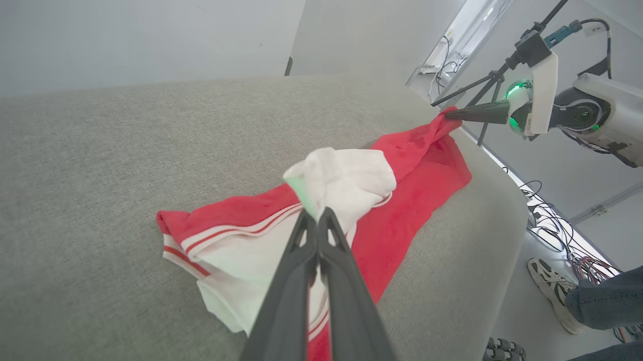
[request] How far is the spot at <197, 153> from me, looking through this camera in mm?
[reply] From where the picture was taken, the spot at <197, 153> is about 253 millimetres away.
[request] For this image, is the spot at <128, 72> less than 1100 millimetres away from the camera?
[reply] yes
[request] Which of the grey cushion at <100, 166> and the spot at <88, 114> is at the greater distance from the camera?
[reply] Comparing the spot at <88, 114> and the grey cushion at <100, 166>, the more distant object is the spot at <88, 114>.
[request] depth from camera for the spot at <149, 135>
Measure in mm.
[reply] Looking through the camera, the spot at <149, 135> is about 249 millimetres away.
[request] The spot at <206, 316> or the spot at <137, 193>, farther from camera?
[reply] Seen from the camera, of the spot at <206, 316> and the spot at <137, 193> the further one is the spot at <137, 193>.
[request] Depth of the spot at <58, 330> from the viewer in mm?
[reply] The spot at <58, 330> sits 133 millimetres from the camera.
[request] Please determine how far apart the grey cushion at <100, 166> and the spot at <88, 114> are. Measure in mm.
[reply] Straight-line distance, the grey cushion at <100, 166> to the spot at <88, 114>: 80 millimetres.
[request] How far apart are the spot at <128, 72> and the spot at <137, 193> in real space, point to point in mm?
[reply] Straight-line distance, the spot at <128, 72> to the spot at <137, 193>: 404 millimetres.
